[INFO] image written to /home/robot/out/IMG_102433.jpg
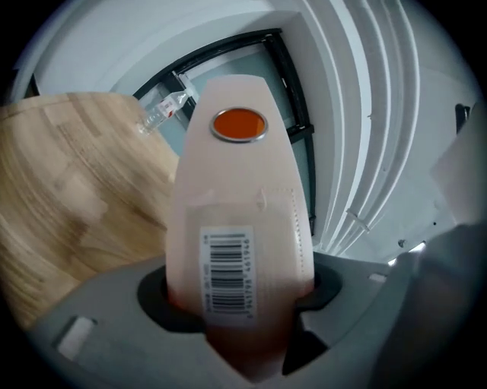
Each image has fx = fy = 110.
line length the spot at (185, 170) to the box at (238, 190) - 4.7 centimetres
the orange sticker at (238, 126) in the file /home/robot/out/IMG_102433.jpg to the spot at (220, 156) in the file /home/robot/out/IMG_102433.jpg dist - 3.9 centimetres
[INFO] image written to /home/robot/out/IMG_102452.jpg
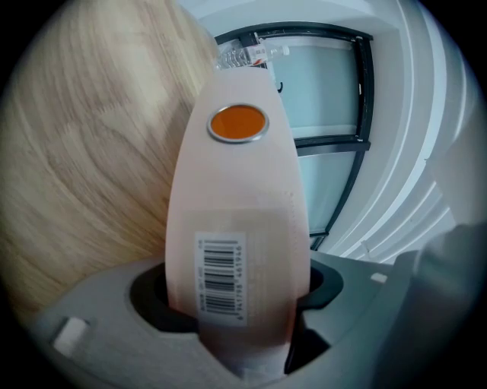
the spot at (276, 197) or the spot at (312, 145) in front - the spot at (276, 197)
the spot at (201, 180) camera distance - 8.7 centimetres
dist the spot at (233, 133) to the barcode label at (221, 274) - 11.3 centimetres
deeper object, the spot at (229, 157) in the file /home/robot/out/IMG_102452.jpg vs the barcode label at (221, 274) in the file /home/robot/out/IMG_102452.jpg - the spot at (229, 157) in the file /home/robot/out/IMG_102452.jpg
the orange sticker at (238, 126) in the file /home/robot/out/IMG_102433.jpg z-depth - 10.1 centimetres
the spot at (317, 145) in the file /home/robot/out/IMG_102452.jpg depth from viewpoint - 78.5 centimetres
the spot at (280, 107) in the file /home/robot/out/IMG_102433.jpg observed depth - 83.9 centimetres
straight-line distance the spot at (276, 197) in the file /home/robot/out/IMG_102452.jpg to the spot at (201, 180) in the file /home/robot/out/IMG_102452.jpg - 5.7 centimetres
